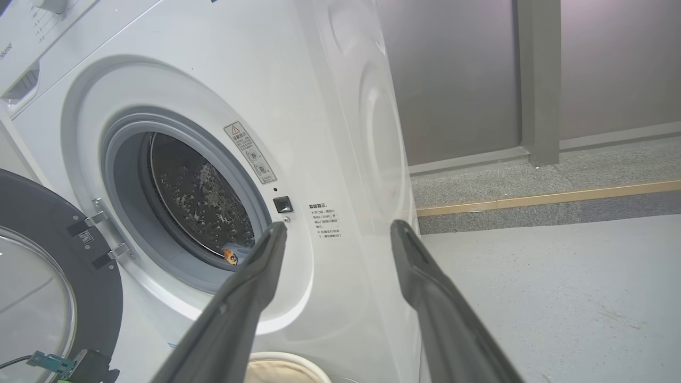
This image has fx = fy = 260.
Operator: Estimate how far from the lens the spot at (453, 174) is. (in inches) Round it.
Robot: 43 inches.
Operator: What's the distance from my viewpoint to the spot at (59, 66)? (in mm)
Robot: Close to 348 millimetres.
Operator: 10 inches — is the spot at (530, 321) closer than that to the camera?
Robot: no
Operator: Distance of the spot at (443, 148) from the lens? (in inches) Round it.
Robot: It's 44 inches away.
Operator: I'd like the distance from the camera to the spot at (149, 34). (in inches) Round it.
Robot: 11 inches, roughly.
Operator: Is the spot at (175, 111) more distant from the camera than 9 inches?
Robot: yes
